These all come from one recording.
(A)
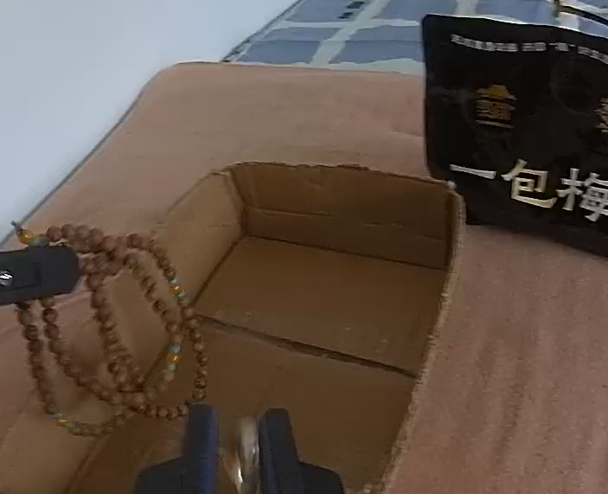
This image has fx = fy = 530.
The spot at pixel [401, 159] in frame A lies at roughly 43.2cm from the camera.
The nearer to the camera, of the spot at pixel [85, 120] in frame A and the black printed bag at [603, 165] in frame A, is the black printed bag at [603, 165] in frame A.
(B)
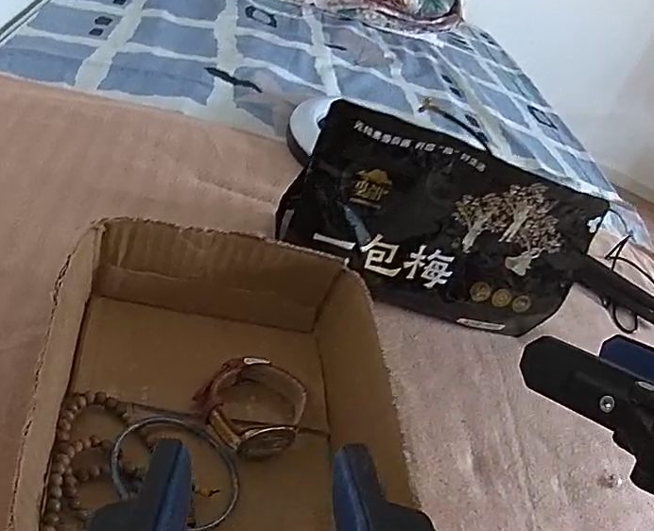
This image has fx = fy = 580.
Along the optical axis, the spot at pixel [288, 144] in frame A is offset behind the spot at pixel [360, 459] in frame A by 22.6cm.
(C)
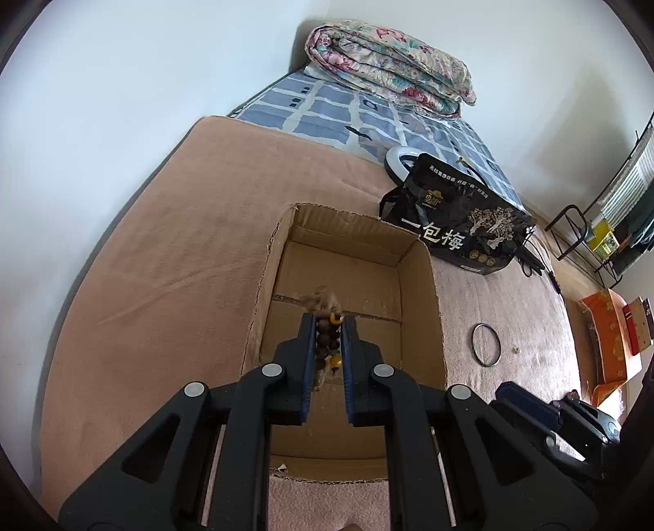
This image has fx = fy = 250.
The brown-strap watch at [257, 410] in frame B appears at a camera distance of 33.0cm.
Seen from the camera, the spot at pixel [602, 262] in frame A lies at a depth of 31.2cm.
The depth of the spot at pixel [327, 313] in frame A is 32.0cm.
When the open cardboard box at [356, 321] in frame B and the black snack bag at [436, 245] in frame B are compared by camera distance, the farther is the black snack bag.
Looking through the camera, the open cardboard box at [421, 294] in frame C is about 26.9cm away.
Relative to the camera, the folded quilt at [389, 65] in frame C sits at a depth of 76.7cm.
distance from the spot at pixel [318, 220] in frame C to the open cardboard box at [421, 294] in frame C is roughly 14.4cm
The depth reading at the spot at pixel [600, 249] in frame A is 30.9cm.
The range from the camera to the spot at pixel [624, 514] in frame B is 37.7cm.
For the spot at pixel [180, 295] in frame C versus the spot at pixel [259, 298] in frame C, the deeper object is the spot at pixel [180, 295] in frame C.
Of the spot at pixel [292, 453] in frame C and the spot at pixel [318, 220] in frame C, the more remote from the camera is the spot at pixel [318, 220] in frame C.
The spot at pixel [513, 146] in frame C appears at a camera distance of 129.3cm.
